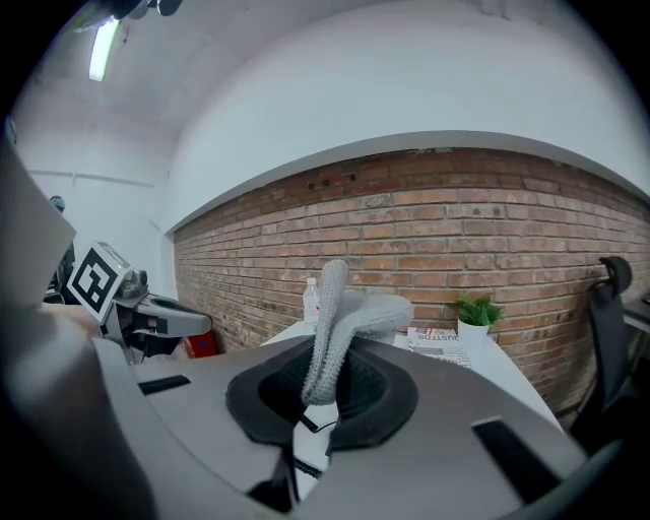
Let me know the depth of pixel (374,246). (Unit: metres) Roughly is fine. about 0.56 metres
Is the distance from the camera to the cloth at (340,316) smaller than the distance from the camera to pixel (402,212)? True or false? true
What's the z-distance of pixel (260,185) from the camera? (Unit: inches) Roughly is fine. about 29 inches
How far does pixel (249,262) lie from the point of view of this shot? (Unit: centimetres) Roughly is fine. about 87 centimetres
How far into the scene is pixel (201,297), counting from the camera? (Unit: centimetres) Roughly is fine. about 124 centimetres
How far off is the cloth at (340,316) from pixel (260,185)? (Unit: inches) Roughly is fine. about 33 inches
